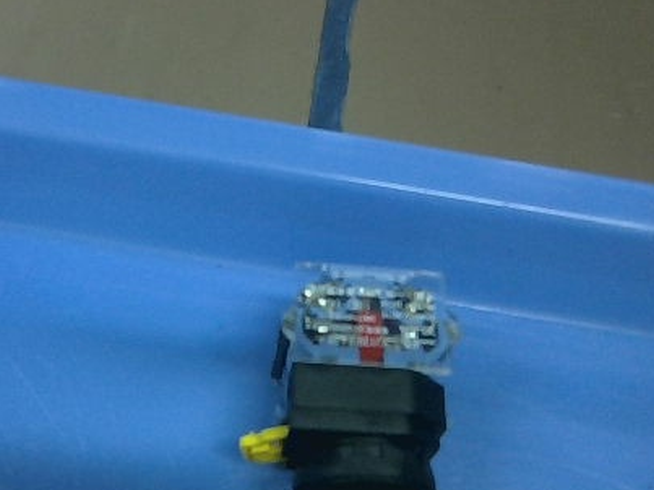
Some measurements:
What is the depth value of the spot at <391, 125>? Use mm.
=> 222 millimetres
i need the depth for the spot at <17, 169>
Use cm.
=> 17.2 centimetres
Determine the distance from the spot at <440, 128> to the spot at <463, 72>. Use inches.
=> 1.0 inches
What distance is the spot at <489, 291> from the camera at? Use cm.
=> 18.8 centimetres
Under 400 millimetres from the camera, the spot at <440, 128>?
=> yes
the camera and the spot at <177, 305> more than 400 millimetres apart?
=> no
